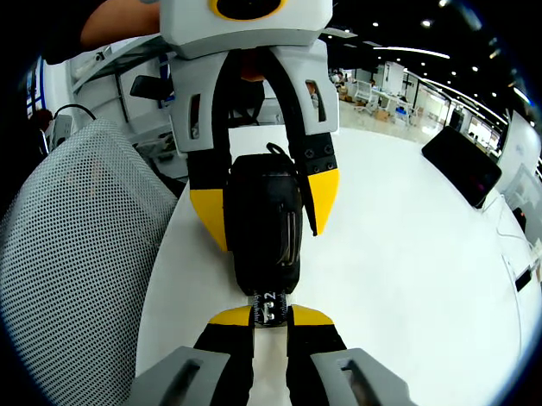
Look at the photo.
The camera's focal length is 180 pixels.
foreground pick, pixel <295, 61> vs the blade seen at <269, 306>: pixel <295, 61>
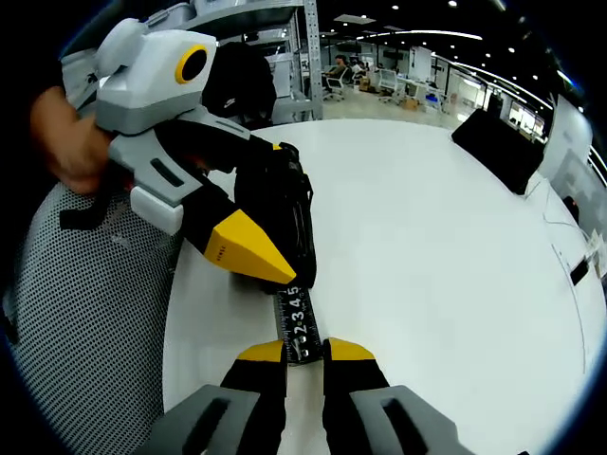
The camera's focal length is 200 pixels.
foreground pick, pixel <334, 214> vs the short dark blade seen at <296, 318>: the short dark blade seen at <296, 318>
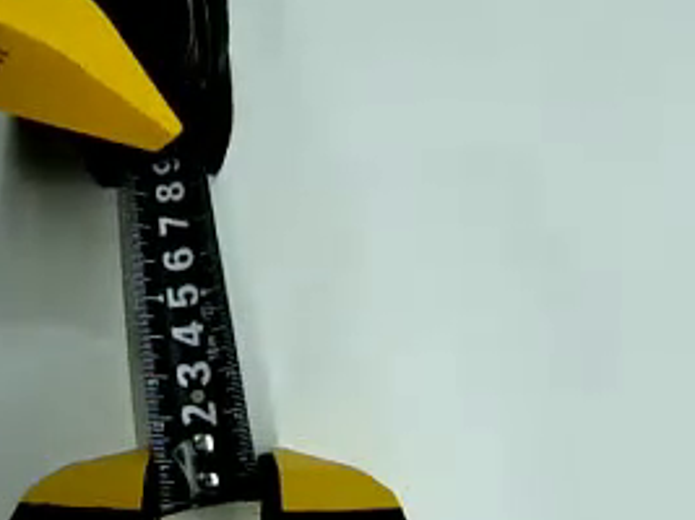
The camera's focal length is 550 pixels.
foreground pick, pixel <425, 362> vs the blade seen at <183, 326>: the blade seen at <183, 326>
